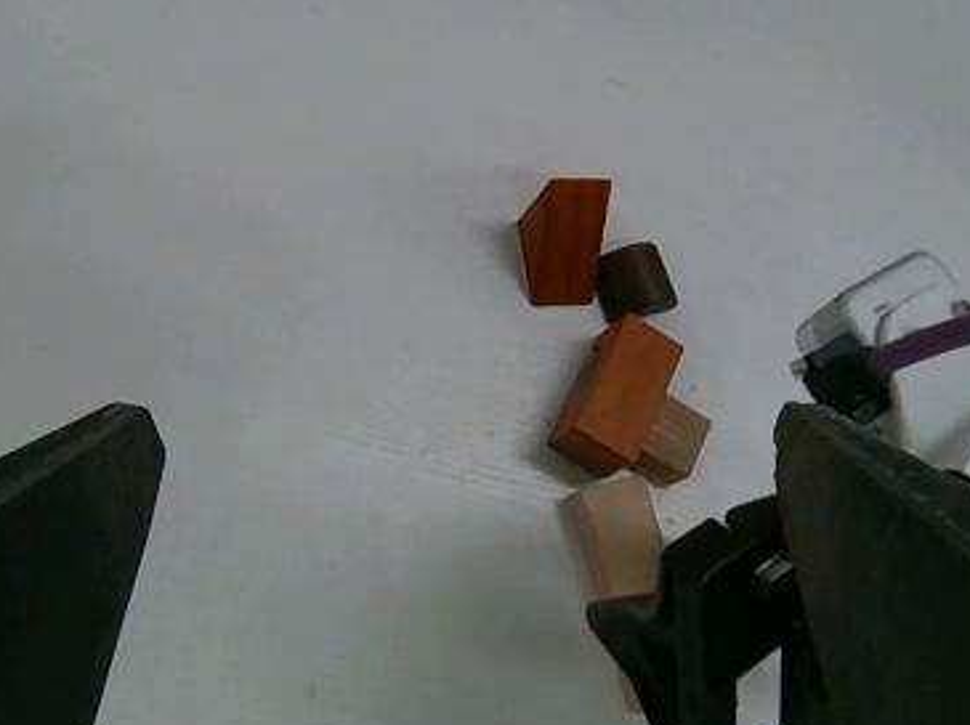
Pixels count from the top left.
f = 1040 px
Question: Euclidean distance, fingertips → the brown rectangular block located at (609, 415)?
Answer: Distance from the claw tips to the brown rectangular block located at (609, 415) is estimated at 272 millimetres.

